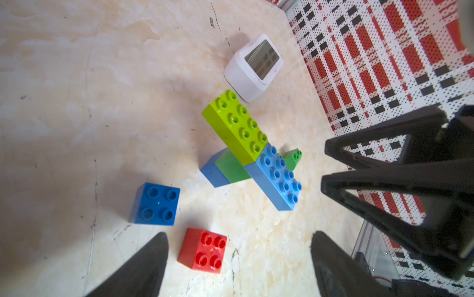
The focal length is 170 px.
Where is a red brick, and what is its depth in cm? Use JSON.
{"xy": [202, 251], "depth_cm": 15.9}
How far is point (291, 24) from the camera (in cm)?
62.5
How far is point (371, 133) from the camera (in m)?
0.14
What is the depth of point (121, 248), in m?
0.15
